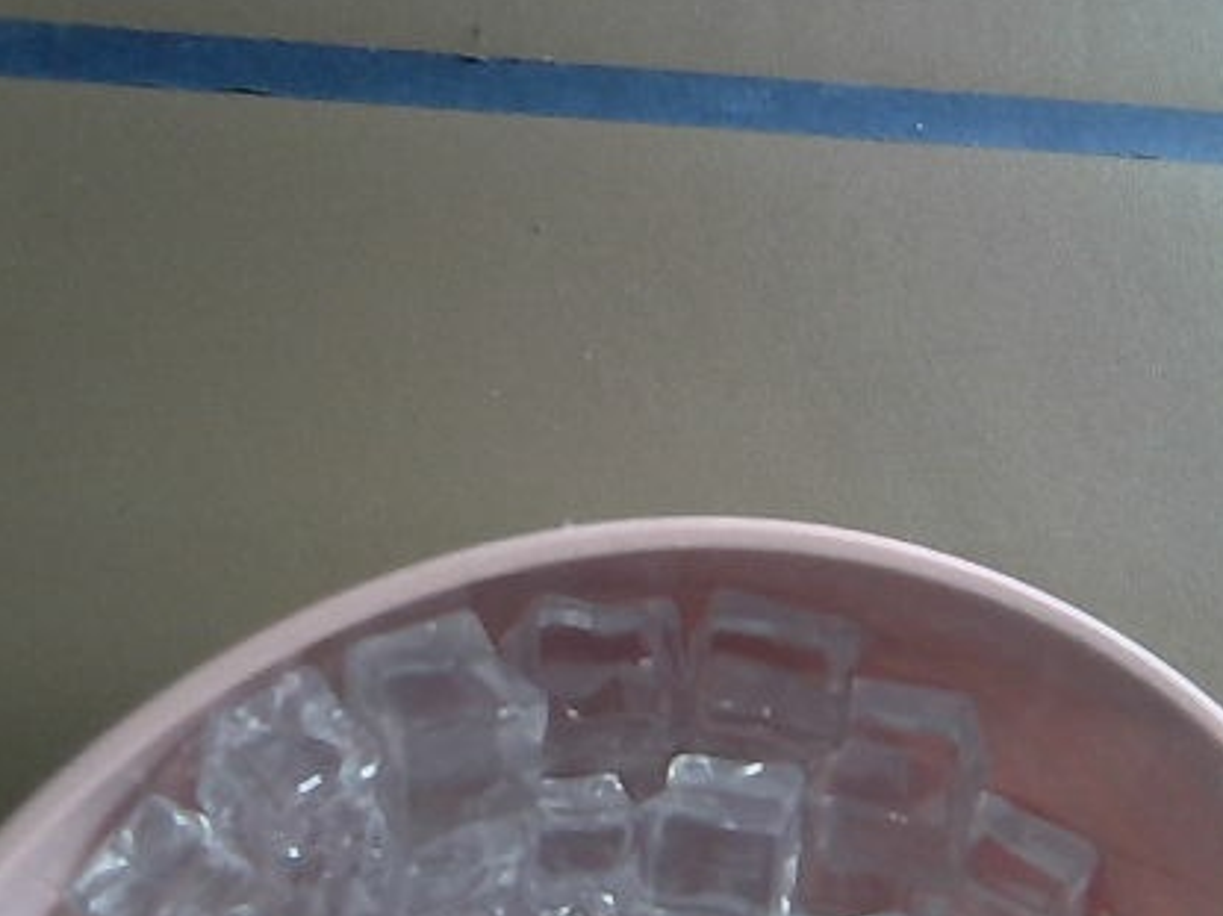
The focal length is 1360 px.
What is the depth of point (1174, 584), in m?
0.270
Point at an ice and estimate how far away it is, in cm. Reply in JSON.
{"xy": [773, 664], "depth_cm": 20.4}
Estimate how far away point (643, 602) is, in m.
0.203
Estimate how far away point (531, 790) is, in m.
0.198
